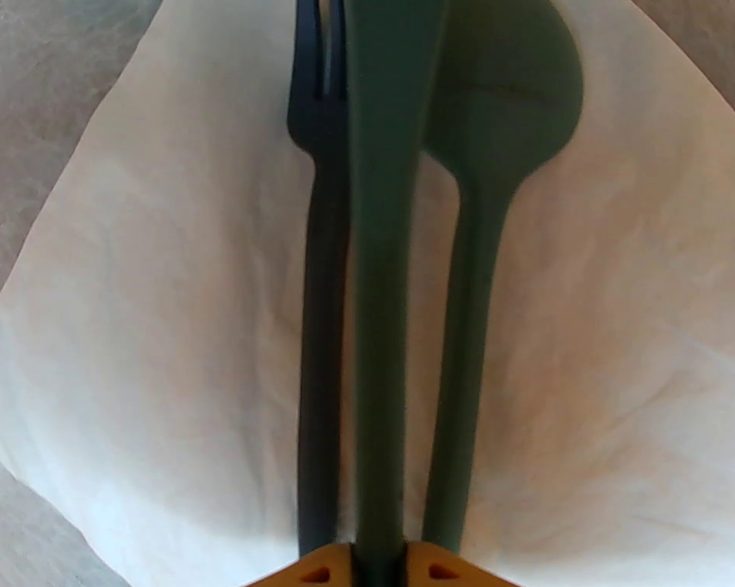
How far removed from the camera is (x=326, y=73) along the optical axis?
0.087 m

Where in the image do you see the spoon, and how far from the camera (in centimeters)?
[507, 77], 7.7 centimeters

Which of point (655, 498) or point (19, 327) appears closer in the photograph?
point (655, 498)

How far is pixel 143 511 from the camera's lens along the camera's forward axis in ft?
0.388

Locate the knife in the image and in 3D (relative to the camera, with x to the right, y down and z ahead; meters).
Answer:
[392, 176], at (0.003, -0.014, 0.063)

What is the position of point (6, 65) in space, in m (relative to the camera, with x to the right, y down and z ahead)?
(-0.107, -0.068, 0.111)

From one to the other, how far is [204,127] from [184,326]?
0.042m

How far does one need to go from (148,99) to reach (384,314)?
0.248ft

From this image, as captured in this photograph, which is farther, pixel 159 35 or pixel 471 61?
pixel 159 35

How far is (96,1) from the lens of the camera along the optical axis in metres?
0.102

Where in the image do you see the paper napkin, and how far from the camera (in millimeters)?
(638, 330), 87 millimeters

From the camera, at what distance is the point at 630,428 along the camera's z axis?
9.0 cm

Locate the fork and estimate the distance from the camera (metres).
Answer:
(319,216), 0.092 metres

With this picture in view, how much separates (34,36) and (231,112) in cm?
7.7

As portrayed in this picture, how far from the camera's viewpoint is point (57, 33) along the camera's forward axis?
0.106 m

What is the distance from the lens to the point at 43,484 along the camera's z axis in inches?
5.08

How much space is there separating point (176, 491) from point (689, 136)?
0.452 feet

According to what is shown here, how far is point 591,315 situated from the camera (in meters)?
0.089

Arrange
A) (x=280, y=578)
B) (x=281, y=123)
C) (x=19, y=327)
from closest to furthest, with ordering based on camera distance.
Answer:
(x=280, y=578) → (x=281, y=123) → (x=19, y=327)

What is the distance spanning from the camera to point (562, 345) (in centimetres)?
9.1

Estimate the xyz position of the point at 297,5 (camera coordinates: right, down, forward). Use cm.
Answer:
(-1.4, -5.7, 8.9)
